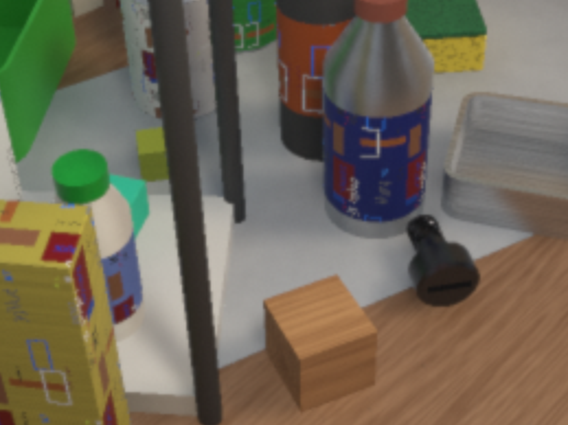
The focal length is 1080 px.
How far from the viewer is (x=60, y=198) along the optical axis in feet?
1.852

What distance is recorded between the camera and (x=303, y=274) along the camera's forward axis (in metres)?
0.689

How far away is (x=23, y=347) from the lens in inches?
19.52

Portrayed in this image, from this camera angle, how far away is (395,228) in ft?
2.322

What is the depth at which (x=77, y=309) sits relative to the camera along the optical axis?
1.552 ft

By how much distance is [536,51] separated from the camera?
0.856 meters

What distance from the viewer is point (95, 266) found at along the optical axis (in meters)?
0.497

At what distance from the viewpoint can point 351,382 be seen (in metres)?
0.618
